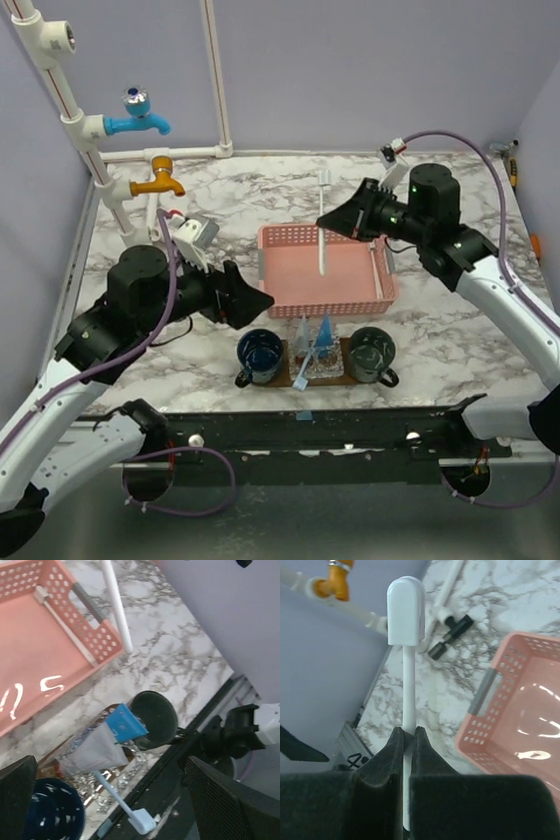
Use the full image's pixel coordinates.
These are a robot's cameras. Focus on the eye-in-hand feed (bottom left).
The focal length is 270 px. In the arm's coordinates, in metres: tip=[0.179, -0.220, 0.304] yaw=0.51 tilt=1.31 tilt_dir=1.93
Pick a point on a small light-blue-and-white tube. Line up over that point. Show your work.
Small light-blue-and-white tube: at (108, 740)
Where the gripper would land: (17, 810)
Error right in the image ≈ 0.051 m
Error up in the image ≈ 0.057 m
Image right, in the arm's axes = (cos(yaw), sin(yaw)) = (cos(0.51), sin(0.51)) = (0.873, 0.488)
Image up, in the arm's axes = (-sin(yaw), cos(yaw)) = (-0.488, 0.873)
Move = error right · image right + error up · image up = 0.051 · (0.873, 0.488) + 0.057 · (-0.488, 0.873) = (0.017, 0.075) m
Target = tip + move = (0.179, -0.220) + (0.017, 0.075) = (0.196, -0.145) m
Distance to move = √(0.017² + 0.075²) = 0.077 m
Already lined up (within 0.02 m)? 0.077 ≥ 0.02, so no
